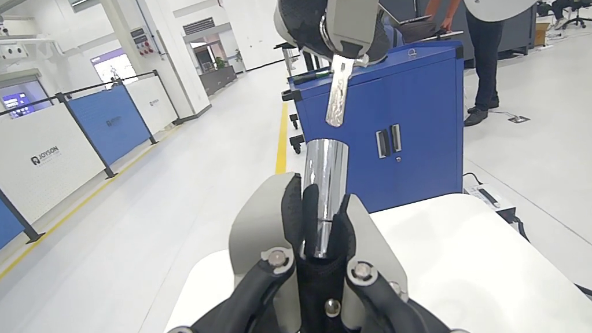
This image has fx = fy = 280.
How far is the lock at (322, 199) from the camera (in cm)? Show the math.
Real size ≈ 5.1 cm
Endpoints: (319, 255), (327, 139)
Size in the image = √((327 − 319)² + (255 − 139)²) = 116 px
Distance = focal length × real size ÷ size in the image = 280 × 5.1 ÷ 116 = 12.3 cm
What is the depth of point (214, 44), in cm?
630.8
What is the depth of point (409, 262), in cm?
44.7
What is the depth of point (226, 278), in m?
0.53
